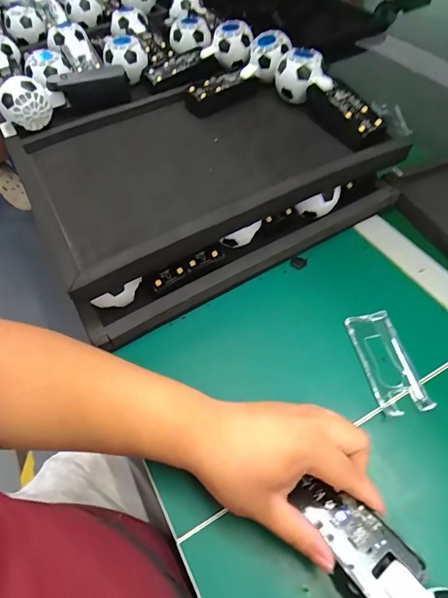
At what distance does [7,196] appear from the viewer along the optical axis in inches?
55.49

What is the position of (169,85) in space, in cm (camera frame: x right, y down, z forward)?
(-7.8, -30.7, 54.1)

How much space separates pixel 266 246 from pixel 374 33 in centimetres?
70.4

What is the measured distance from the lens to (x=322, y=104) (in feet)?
1.556

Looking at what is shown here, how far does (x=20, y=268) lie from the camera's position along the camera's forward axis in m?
1.693

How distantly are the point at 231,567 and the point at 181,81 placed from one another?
58.0 cm

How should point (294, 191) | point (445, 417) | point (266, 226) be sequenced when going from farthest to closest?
point (266, 226) > point (294, 191) > point (445, 417)

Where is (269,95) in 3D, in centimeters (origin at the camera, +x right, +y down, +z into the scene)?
(6.2, -27.7, 51.4)

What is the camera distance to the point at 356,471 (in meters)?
0.271

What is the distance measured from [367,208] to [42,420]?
42.4cm

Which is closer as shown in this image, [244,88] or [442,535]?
[442,535]

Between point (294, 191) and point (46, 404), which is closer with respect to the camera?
point (46, 404)

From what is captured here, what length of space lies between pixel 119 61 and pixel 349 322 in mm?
492

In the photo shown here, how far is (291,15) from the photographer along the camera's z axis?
799 mm

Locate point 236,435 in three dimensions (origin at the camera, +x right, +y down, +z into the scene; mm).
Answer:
(9, 100, 278)

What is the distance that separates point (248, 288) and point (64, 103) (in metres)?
0.364

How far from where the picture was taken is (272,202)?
394 mm

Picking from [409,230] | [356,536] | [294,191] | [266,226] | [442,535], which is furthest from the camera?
[409,230]

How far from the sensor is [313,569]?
0.282 m

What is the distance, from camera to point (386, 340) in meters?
0.386

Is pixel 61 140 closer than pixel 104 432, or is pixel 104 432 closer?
pixel 104 432

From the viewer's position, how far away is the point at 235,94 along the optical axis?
1.701 feet

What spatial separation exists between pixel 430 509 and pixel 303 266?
268 mm
